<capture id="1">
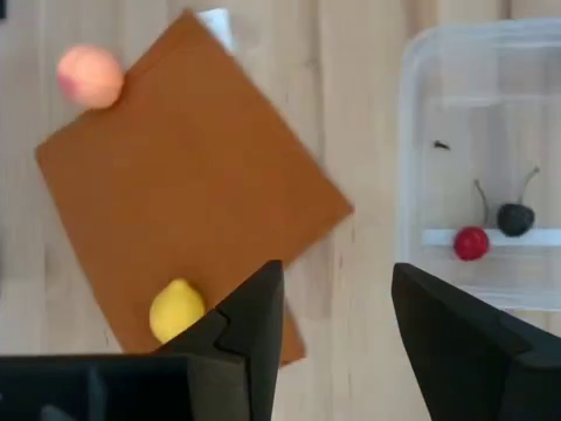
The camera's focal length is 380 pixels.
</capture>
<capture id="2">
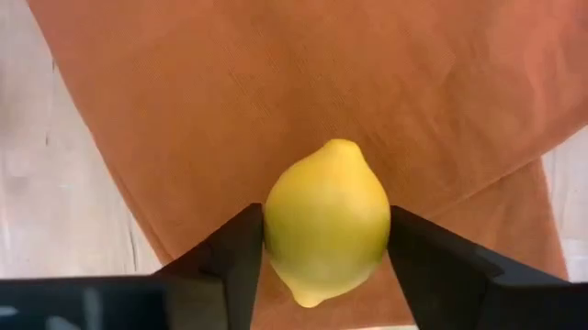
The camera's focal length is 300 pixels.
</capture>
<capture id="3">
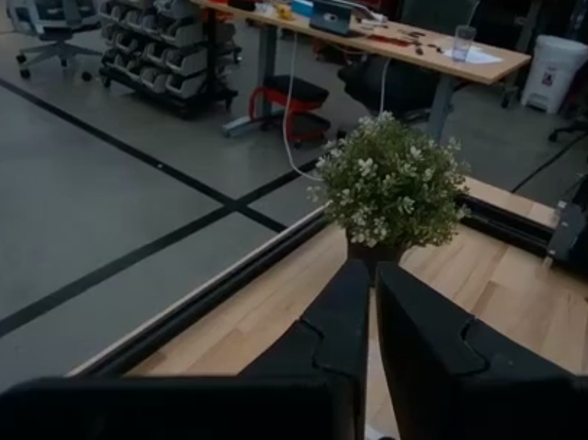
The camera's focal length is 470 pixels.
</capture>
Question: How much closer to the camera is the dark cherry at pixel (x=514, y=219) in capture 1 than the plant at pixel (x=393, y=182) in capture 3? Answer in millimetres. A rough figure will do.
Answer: 255

